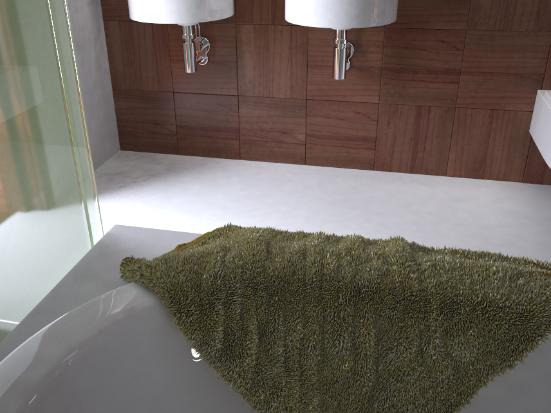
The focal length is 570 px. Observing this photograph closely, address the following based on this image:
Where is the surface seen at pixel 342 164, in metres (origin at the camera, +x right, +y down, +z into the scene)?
(0.31, -0.19, 2.64)

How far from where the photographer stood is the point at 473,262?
102 cm

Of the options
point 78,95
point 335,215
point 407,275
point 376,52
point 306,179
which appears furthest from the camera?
point 306,179

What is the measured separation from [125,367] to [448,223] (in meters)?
1.56

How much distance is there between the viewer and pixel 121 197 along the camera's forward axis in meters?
2.39

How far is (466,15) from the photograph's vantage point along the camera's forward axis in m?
2.24

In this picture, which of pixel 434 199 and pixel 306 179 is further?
pixel 306 179

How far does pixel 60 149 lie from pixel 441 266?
709 mm

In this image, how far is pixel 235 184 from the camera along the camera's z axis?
2.50 m

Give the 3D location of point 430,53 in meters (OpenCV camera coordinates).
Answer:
(0.63, -0.62, 2.34)

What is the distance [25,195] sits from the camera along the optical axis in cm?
95

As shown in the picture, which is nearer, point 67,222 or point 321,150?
point 67,222

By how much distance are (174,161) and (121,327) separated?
1.89 metres

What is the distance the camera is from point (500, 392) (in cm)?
98

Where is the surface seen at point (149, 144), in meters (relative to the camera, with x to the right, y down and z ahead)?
(-0.63, -0.31, 2.81)

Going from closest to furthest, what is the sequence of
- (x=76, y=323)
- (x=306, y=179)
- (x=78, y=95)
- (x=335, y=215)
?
1. (x=76, y=323)
2. (x=78, y=95)
3. (x=335, y=215)
4. (x=306, y=179)

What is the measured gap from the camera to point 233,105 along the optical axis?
262 cm

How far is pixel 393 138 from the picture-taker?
253 cm

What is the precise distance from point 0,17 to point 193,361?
638 mm

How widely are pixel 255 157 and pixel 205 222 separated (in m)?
0.63

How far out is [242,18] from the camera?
7.98 ft

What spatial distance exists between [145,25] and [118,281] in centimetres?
179

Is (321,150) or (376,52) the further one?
(321,150)
